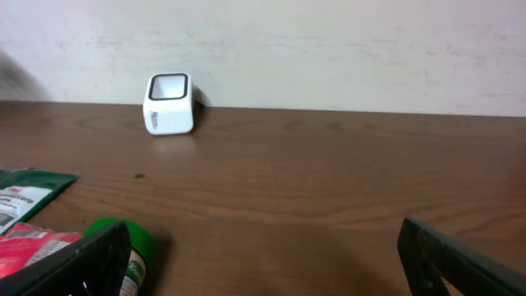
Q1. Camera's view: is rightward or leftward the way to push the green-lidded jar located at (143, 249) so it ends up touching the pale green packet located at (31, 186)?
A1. Leftward

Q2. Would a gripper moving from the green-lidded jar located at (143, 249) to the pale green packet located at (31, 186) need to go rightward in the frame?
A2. No

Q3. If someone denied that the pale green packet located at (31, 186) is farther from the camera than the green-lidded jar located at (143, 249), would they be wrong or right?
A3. Wrong

